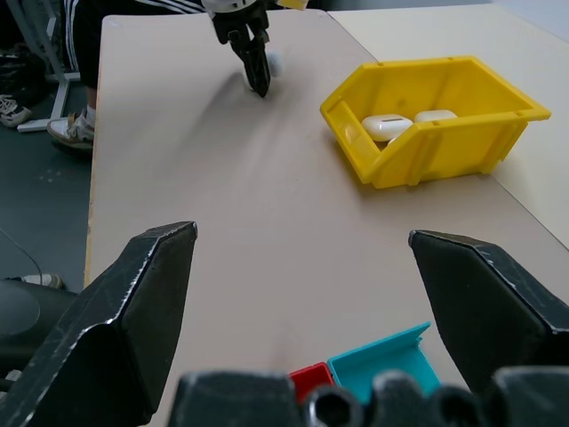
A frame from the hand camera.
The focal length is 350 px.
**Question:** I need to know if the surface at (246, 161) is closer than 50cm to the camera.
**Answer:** yes

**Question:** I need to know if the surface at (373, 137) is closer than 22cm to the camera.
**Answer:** no

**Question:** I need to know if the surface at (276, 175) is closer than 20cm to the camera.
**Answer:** no

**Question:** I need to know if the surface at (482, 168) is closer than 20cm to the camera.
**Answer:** no

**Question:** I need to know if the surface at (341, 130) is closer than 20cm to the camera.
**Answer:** no

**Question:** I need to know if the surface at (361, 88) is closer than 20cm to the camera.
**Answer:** no

